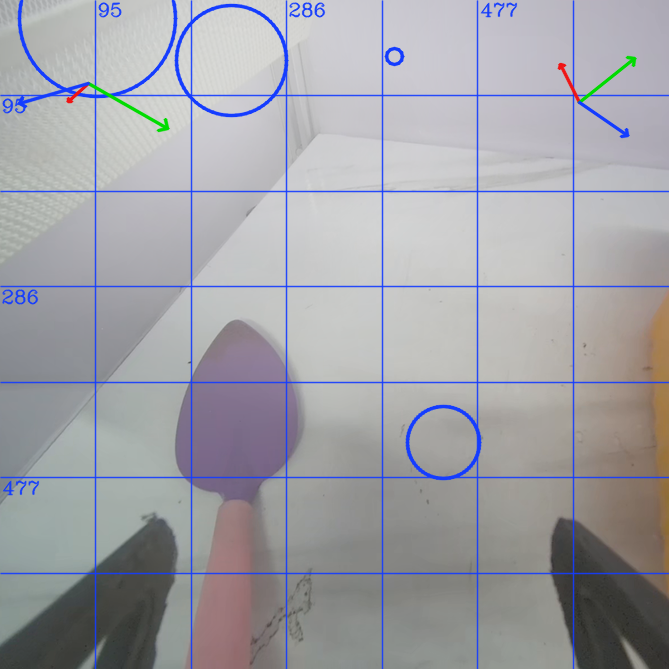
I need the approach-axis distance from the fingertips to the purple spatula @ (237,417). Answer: Around 0.118 metres
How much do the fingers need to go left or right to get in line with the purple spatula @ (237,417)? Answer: Left 0.074 metres
